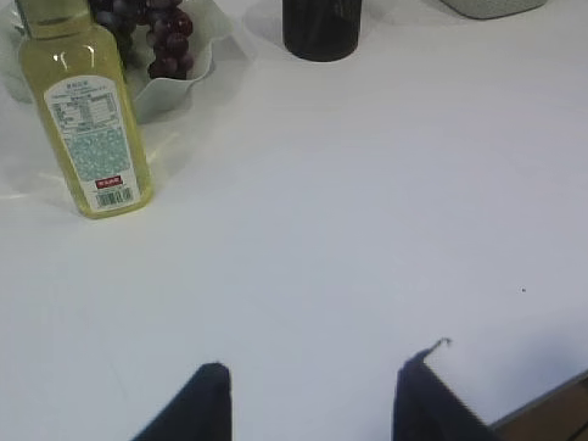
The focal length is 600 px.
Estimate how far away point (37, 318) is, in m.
0.41
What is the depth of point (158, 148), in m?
0.52
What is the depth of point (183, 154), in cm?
52.0
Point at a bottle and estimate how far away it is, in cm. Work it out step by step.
Position in the image: (71, 61)
Endpoints: (35, 102), (123, 77)
Apparent span = √((123 - 35)² + (102 - 77)²) = 91 px
Real span ≈ 5.7 cm
Depth = focal length × real span / apparent span = 600 × 5.7 / 91 = 37.6 cm
